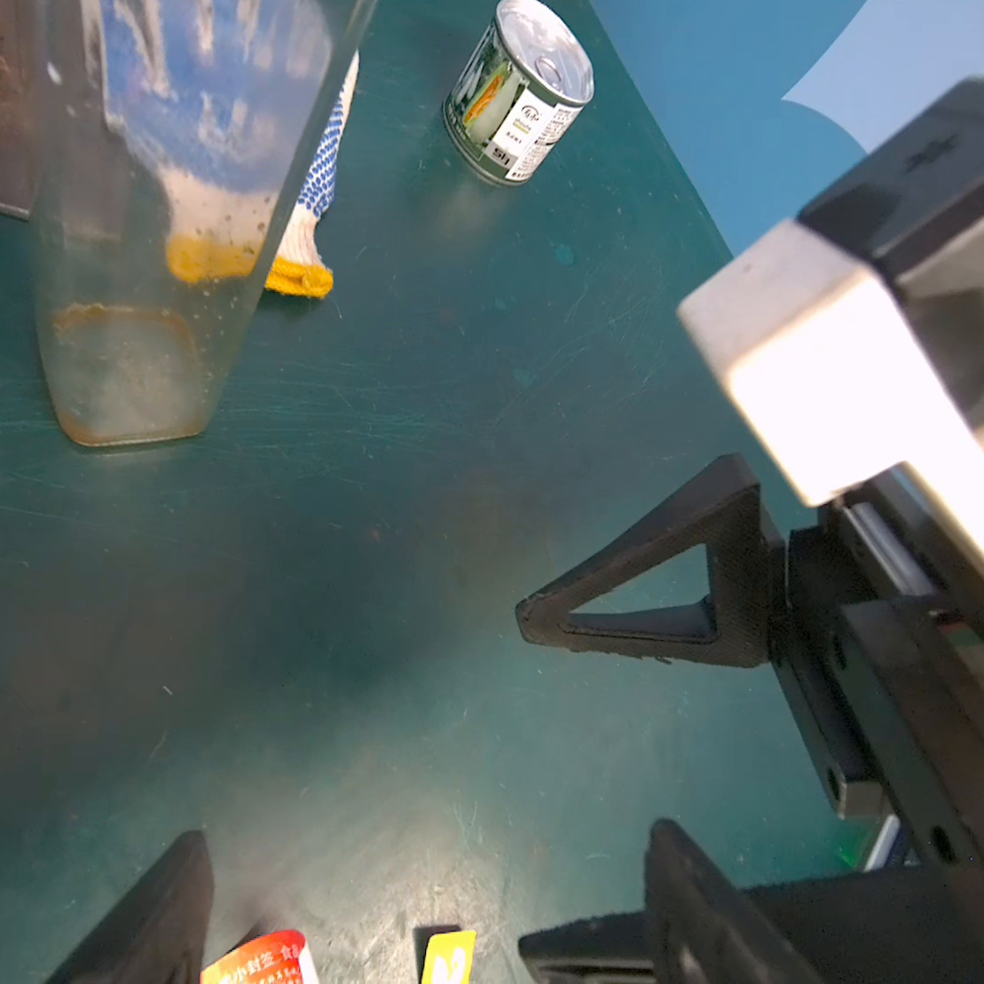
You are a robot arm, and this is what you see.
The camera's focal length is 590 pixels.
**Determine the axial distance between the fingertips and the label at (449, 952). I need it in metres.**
About 0.063 m

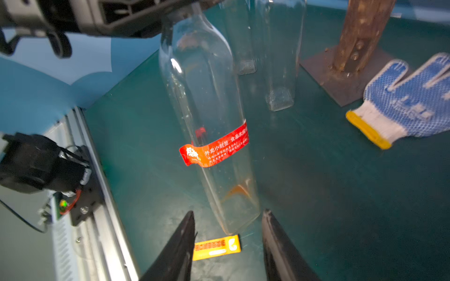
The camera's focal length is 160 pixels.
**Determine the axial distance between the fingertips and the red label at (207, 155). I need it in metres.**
About 0.057 m

